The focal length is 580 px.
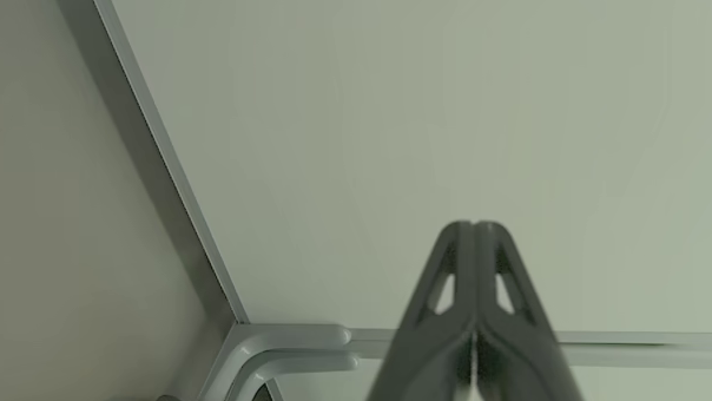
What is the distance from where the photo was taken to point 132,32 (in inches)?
26.07

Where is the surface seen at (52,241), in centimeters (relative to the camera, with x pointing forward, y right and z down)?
(67.1, -32.1, 4.4)

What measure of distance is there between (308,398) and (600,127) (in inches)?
26.31

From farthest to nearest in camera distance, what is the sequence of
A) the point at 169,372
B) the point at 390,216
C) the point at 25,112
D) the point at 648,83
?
the point at 169,372 > the point at 390,216 > the point at 25,112 > the point at 648,83

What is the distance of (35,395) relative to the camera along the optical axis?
64.5cm

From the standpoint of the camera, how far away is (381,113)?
64.8 centimetres

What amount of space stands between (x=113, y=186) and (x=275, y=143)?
217mm

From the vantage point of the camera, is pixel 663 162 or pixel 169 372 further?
pixel 169 372

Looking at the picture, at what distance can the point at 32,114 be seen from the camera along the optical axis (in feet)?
2.13

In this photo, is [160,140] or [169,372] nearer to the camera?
[160,140]

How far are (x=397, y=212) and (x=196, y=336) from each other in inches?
15.91

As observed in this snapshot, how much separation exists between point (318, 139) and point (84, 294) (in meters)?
0.32

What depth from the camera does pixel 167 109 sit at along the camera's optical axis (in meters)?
0.71

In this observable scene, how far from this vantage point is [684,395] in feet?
2.55

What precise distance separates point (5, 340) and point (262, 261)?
30.5 centimetres

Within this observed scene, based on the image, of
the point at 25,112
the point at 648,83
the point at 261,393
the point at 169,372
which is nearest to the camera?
the point at 648,83

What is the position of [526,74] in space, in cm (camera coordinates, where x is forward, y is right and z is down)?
(57.8, 17.6, -13.1)

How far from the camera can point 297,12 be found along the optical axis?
1.979ft

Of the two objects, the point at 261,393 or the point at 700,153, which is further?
the point at 261,393

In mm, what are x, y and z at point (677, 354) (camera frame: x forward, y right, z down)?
(746, 451, 218)

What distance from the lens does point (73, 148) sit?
2.312ft

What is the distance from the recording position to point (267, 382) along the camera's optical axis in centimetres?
95.0

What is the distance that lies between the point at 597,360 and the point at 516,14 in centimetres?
50.8
